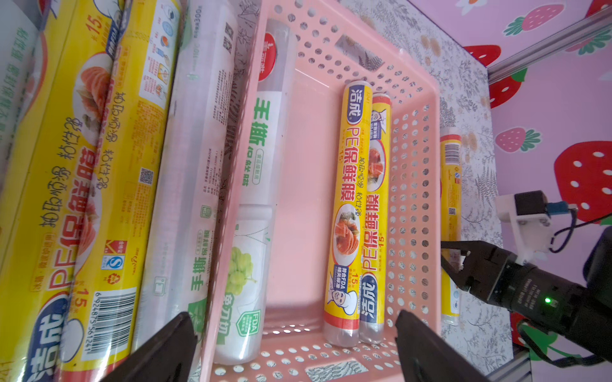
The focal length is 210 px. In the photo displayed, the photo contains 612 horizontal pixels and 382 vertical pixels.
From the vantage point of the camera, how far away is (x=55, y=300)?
13.5cm

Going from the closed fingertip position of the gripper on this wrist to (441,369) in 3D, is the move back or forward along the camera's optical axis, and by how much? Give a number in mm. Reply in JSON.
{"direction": "back", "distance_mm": 29}

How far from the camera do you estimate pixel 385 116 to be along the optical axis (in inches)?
11.65

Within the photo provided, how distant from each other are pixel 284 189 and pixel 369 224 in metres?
0.118

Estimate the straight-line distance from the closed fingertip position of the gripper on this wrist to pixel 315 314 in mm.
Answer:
177

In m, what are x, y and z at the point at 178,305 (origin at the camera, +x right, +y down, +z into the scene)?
(-0.087, 0.073, 0.155)

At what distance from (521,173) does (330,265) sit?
0.661 meters

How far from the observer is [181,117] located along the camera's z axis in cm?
17.3

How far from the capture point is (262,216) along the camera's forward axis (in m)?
0.187

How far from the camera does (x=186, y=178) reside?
168 mm

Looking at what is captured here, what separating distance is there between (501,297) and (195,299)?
34.5 cm

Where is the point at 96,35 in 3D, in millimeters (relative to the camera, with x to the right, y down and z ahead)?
(-148, -112, 156)

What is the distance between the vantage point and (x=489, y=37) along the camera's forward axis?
0.536 meters

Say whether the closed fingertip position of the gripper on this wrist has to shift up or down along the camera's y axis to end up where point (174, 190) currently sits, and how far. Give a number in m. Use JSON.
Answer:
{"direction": "up", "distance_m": 0.056}

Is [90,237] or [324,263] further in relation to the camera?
[324,263]

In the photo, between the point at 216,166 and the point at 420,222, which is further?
the point at 420,222

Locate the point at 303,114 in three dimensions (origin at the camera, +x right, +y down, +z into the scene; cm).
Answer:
(0.6, -9.9, 27.3)

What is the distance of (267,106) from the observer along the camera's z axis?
201 millimetres

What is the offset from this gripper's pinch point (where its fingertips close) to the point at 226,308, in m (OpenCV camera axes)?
(-0.057, 0.032, 0.074)

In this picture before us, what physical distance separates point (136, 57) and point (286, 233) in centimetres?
19.6

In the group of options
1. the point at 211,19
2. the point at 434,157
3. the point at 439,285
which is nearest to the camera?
the point at 211,19

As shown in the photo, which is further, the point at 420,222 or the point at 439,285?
the point at 420,222

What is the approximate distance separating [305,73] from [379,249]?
233 millimetres

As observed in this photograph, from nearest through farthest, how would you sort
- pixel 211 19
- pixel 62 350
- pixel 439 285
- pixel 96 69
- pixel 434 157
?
pixel 62 350 < pixel 96 69 < pixel 211 19 < pixel 439 285 < pixel 434 157

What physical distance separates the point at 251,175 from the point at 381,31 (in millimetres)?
364

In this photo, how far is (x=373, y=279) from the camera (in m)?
0.261

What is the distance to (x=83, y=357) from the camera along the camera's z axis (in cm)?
13.4
